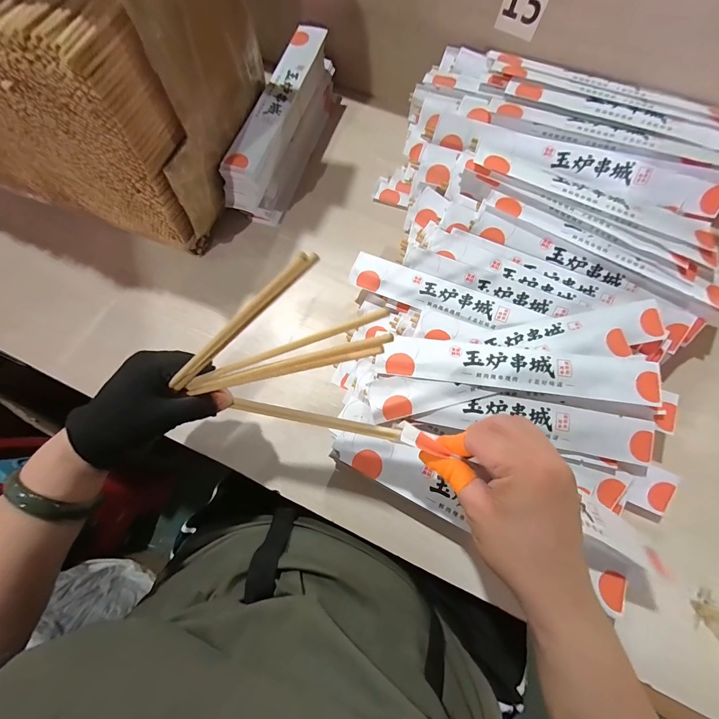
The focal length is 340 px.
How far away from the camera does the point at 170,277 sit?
18.60 inches

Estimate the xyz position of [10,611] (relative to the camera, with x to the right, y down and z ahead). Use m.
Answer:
(-0.262, 0.190, 0.255)

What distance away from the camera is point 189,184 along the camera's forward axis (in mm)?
395

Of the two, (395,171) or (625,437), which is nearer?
(625,437)

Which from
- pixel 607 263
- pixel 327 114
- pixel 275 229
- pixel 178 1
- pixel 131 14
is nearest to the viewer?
pixel 131 14

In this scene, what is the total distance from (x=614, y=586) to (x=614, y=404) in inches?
6.51

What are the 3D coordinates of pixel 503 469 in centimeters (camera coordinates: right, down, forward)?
(9.3, 7.1, 21.9)

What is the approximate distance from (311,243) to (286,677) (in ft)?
1.50

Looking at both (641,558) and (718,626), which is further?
(718,626)

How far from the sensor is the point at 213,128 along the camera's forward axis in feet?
1.31

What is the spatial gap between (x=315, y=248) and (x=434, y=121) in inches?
8.90

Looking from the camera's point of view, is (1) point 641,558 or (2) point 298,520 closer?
(1) point 641,558

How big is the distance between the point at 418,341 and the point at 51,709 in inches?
13.72

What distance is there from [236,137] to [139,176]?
14.3 cm

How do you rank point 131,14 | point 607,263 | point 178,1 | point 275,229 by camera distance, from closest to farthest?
1. point 131,14
2. point 178,1
3. point 607,263
4. point 275,229

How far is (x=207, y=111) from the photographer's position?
38.2 cm

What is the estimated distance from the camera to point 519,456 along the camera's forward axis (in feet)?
0.71

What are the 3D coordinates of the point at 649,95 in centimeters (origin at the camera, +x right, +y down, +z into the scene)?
(33.6, -30.7, 39.3)

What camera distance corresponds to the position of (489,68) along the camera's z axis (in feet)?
1.43

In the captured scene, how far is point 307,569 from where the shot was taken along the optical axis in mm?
312

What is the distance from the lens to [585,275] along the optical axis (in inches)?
15.44

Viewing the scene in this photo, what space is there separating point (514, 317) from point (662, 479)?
0.23 meters

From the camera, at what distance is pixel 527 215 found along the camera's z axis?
1.289 ft
